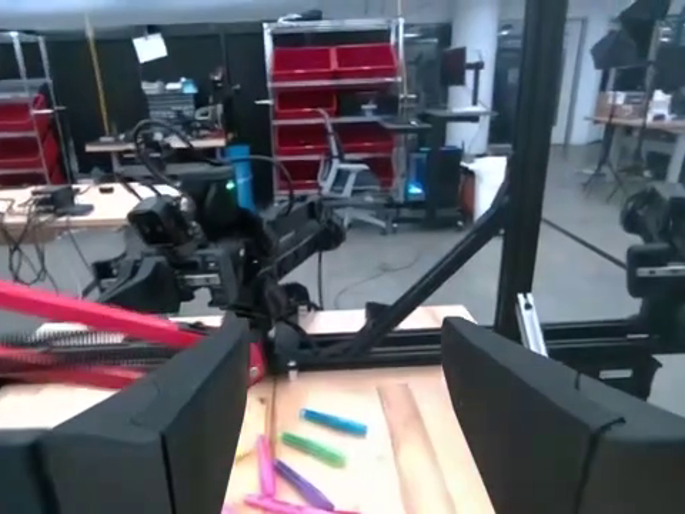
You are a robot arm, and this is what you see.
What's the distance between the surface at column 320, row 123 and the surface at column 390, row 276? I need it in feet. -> 5.7
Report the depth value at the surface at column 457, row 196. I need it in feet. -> 12.7
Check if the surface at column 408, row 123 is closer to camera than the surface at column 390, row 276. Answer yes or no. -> no
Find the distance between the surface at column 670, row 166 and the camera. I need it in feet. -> 14.9
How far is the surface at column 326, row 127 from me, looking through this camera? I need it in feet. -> 13.3
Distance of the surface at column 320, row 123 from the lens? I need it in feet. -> 13.4
